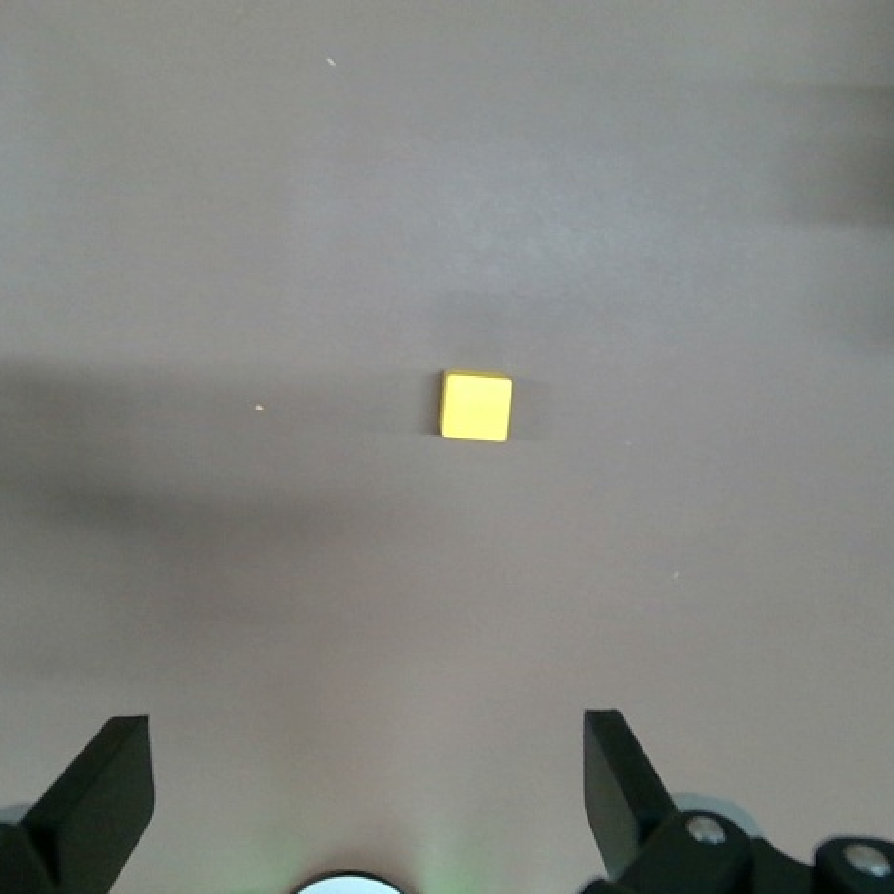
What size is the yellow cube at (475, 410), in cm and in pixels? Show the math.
Physical size ≈ 5.1 cm
Opposite edges: (473, 438), (478, 372)
Size in pixels = √((478 − 473)² + (438 − 372)²) = 66 px
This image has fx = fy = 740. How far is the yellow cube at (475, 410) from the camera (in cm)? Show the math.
Distance = focal length × physical size / size in pixels = 740 × 5.1 / 66 = 57.2 cm
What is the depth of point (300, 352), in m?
0.602
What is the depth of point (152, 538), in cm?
63.9
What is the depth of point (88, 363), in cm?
60.4
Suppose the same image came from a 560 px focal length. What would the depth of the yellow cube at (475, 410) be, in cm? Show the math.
Distance = focal length × physical size / size in pixels = 560 × 5.1 / 66 = 43.3 cm
